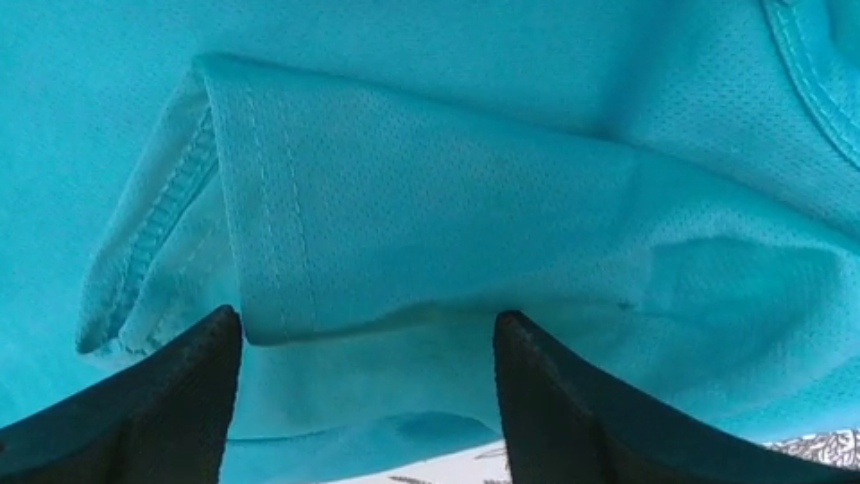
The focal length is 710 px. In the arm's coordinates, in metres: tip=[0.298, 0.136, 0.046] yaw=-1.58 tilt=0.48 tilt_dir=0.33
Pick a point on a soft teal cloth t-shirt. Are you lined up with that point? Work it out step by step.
Soft teal cloth t-shirt: pixel (373, 72)
Where the gripper would land: (370, 306)
Offset right in the picture ~ -0.003 m
Offset up in the picture ~ 0.046 m
Picture right, in the arm's axes = (cos(yaw), sin(yaw)) = (cos(-1.58), sin(-1.58)) = (-0.009, -1.000)
Picture up, in the arm's axes = (-sin(yaw), cos(yaw)) = (1.000, -0.009)
Move = offset right * picture right + offset up * picture up = -0.003 * (-0.009, -1.000) + 0.046 * (1.000, -0.009) = (0.046, 0.003) m
New position = tip + move = (0.298, 0.136) + (0.046, 0.003) = (0.344, 0.139) m
Length of the move = sqrt(0.046**2 + 0.003**2) = 0.046 m
Lined up (within 0.02 m)? 0.046 >= 0.02, so no
